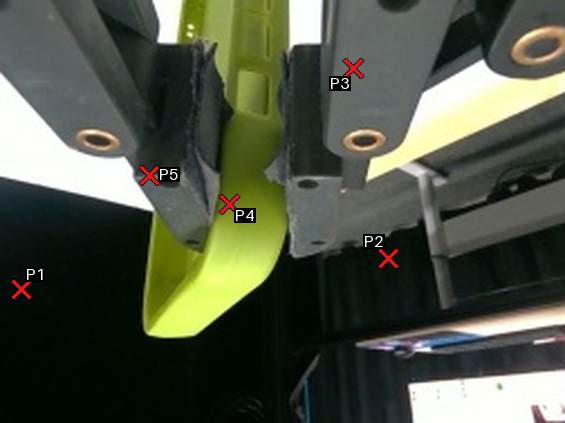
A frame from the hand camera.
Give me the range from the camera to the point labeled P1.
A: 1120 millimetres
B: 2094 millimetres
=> A: 1120 millimetres
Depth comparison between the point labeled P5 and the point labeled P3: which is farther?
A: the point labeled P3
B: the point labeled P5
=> B: the point labeled P5
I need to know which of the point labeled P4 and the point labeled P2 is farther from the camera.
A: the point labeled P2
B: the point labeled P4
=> A: the point labeled P2
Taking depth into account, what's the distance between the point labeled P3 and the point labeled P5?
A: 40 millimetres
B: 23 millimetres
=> A: 40 millimetres
